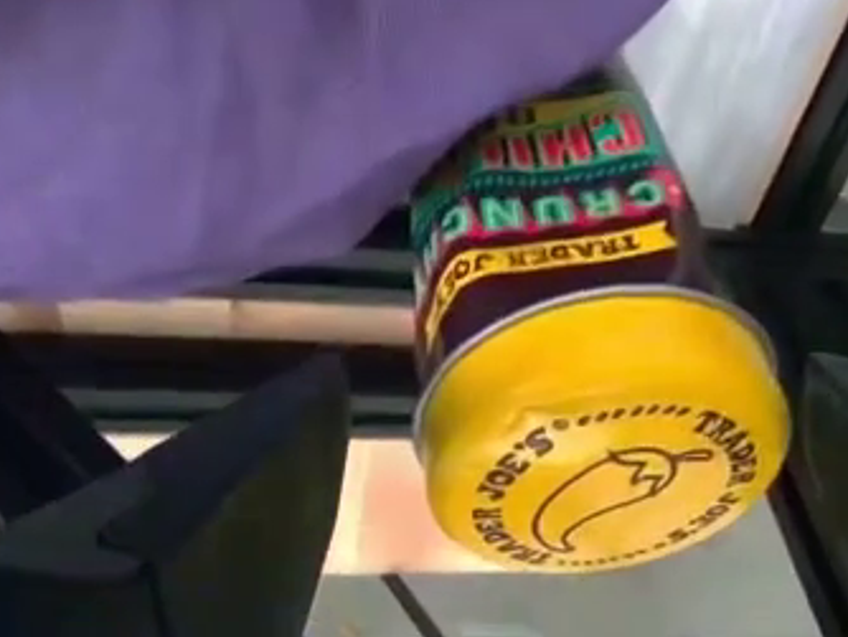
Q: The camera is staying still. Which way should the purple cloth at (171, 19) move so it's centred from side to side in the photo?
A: Right
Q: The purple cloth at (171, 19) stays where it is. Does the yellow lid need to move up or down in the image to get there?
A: Up
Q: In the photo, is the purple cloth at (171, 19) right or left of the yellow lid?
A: Left
